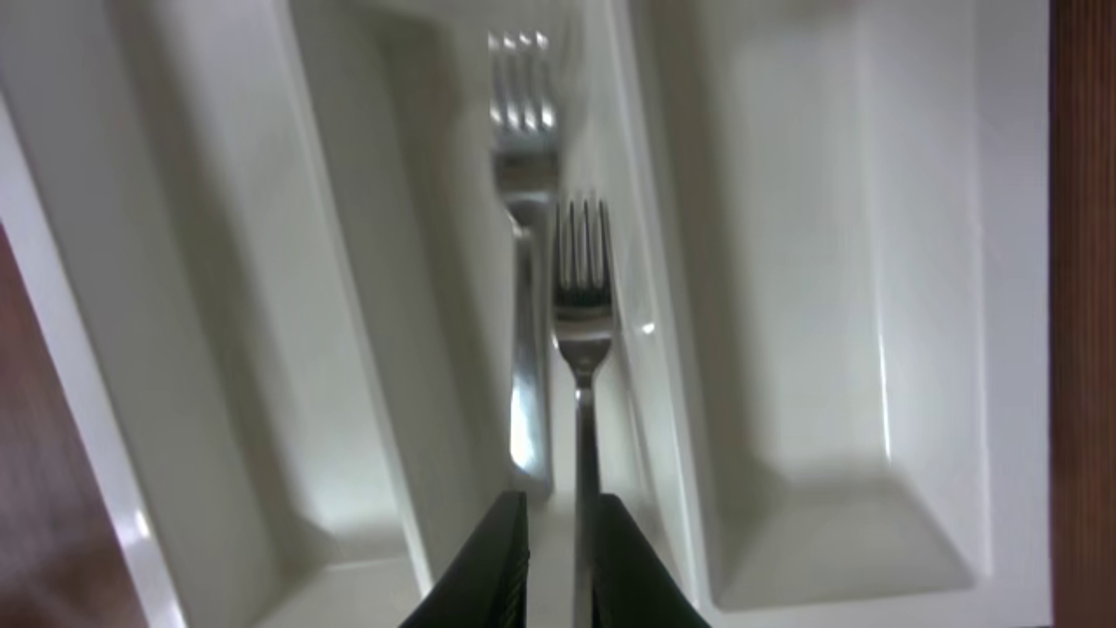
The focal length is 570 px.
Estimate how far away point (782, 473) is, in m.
0.243
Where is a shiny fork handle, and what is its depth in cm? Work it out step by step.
Location: (529, 447)
Edge pixels: (527, 227), (531, 496)
Size in the image = √((531 - 527)² + (496 - 227)²) = 269 px
Actual size ≈ 11.7 cm
Distance = focal length × actual size / size in the image = 570 × 11.7 / 269 = 24.8 cm
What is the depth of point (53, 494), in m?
0.270
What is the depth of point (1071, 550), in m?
0.249
